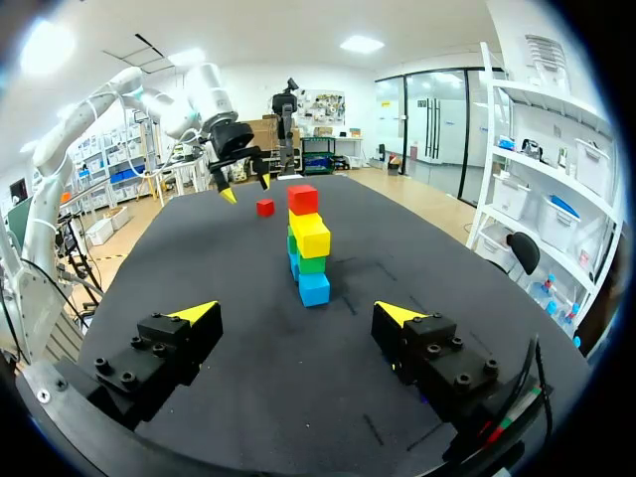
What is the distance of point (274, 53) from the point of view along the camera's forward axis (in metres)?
3.006

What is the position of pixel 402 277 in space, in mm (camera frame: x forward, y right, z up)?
(276, 142, -67)

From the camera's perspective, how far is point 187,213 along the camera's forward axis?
52.0 centimetres

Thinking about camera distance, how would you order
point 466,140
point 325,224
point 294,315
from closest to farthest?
point 294,315 < point 325,224 < point 466,140

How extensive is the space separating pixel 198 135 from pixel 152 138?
4.327 metres

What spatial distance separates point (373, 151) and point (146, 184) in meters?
5.271

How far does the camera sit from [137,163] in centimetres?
317.4

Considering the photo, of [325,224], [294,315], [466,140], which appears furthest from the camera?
[466,140]

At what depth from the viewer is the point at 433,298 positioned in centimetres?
23.2

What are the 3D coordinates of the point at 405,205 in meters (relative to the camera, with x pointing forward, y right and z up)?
(2.576, 1.359, 0.354)

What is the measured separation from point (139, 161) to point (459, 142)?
6028 mm

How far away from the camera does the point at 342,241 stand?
1.223 feet

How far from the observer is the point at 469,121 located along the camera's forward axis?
2229 millimetres

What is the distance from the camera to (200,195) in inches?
25.66

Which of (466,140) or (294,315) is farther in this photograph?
(466,140)

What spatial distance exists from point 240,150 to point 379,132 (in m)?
5.089

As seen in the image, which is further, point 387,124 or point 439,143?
point 387,124

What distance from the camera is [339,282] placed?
27.7 cm

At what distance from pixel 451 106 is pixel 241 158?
3.863 metres

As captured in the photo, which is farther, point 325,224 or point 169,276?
point 325,224

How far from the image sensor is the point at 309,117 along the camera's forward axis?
409.2cm

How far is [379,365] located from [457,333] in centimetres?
10.9

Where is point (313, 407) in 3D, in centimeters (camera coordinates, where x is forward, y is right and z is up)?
(12.9, 0.8, -14.8)
